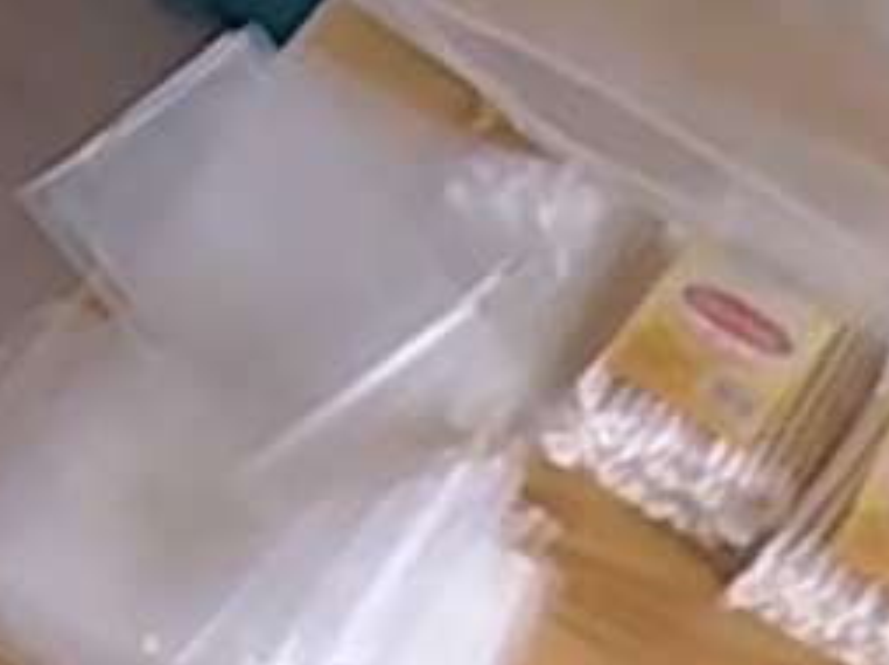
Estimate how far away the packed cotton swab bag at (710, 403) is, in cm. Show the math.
Edge pixels: (784, 287), (648, 519)
Physical size ≈ 6.4 cm
Size in the image = √((784 - 648)² + (519 - 287)²) = 269 px
Focal length ≈ 2490 px
Distance from the camera = focal length · physical size / size in the image = 2490 · 6.4 / 269 = 59.2 cm
